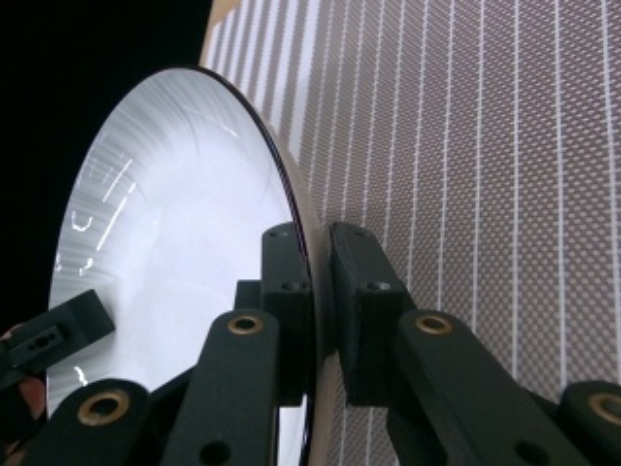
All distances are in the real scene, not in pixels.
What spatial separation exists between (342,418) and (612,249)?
0.111 meters

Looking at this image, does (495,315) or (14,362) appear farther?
(14,362)

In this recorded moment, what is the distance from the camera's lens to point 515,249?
13.8 centimetres

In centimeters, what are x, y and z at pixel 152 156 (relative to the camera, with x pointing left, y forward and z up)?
(6.8, 17.7, 3.3)

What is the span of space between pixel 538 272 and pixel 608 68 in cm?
6.4

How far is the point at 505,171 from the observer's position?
0.482 ft

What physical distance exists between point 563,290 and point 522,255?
16 mm

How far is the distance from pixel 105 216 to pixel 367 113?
135 mm

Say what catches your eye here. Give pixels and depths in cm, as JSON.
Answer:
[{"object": "plate", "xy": [171, 233], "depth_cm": 17.6}]

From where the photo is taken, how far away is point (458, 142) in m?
0.163

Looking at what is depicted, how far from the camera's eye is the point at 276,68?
277 millimetres

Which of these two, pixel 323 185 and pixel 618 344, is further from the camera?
pixel 323 185

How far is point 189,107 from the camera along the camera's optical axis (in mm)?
155

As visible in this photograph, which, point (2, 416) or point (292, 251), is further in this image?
point (2, 416)

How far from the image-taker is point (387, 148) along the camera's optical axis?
18.8 centimetres

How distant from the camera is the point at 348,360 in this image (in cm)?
7.9

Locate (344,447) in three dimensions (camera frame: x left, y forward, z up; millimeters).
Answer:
(-13, 167, -84)

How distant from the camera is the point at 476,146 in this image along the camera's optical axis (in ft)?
0.515
